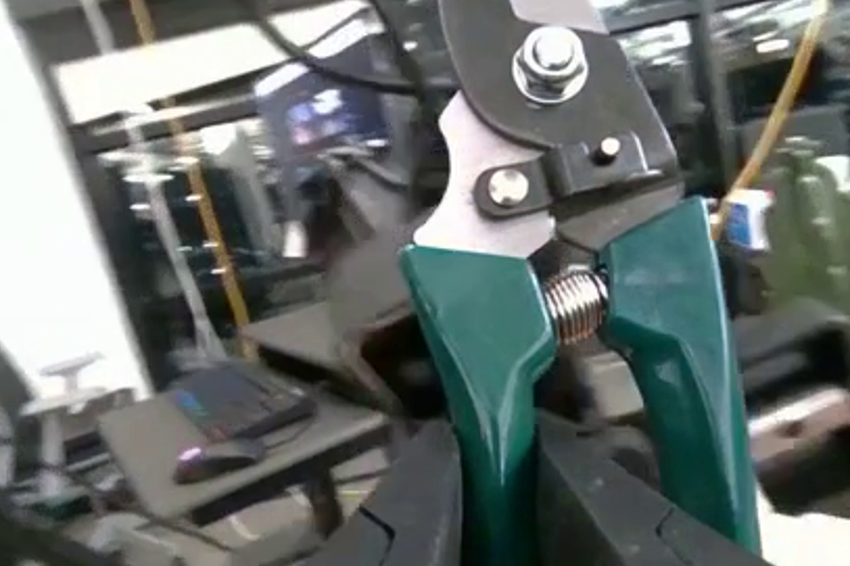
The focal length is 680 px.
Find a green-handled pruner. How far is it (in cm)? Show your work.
Location: (562, 155)
Endpoints: (429, 341), (722, 292)
Span in the image = √((722 − 429)² + (341 − 292)²) = 297 px
Real span ≈ 4.5 cm
Depth = focal length × real span ÷ span in the image = 680 × 4.5 ÷ 297 = 10.3 cm
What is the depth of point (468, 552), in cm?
9.6
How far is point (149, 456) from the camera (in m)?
1.058
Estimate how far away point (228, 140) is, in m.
3.363
